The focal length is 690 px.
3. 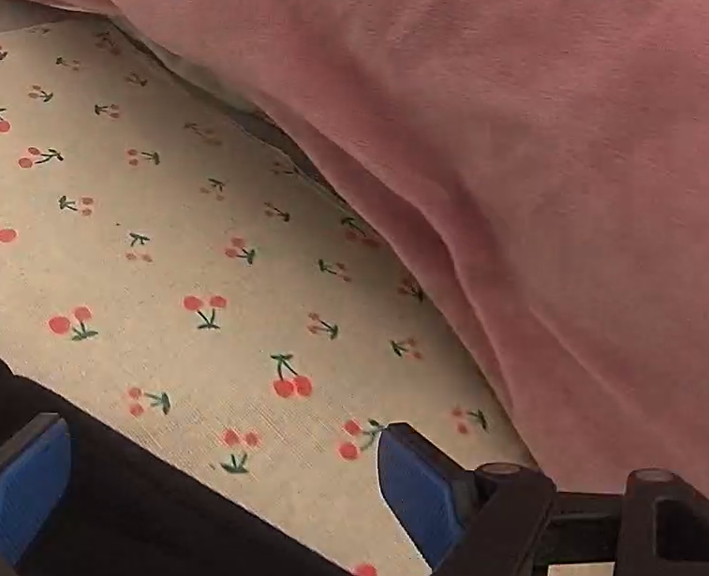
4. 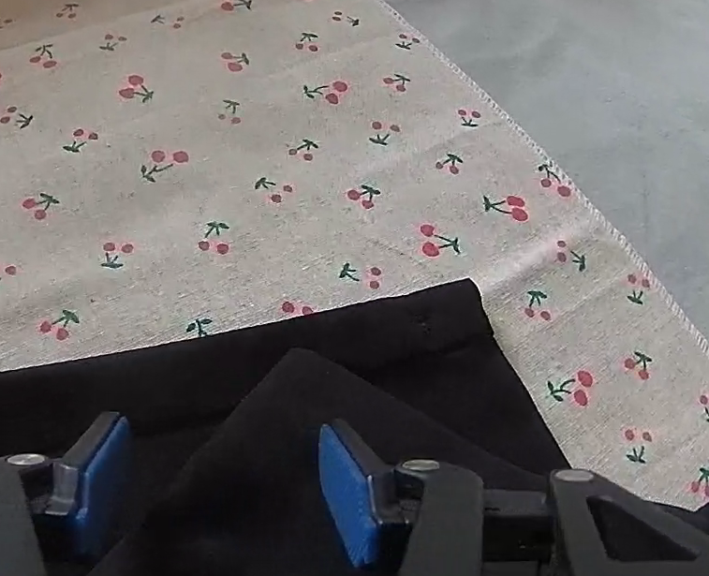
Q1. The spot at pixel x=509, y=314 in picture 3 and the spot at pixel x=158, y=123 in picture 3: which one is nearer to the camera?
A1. The spot at pixel x=509, y=314 in picture 3

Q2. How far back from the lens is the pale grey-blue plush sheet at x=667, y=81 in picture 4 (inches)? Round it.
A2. 13 inches

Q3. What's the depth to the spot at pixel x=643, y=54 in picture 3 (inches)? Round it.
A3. 6 inches

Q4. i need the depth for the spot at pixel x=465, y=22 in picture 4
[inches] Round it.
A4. 13 inches

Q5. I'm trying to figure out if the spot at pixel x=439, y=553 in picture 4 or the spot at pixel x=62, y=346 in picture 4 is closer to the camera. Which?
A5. The spot at pixel x=439, y=553 in picture 4

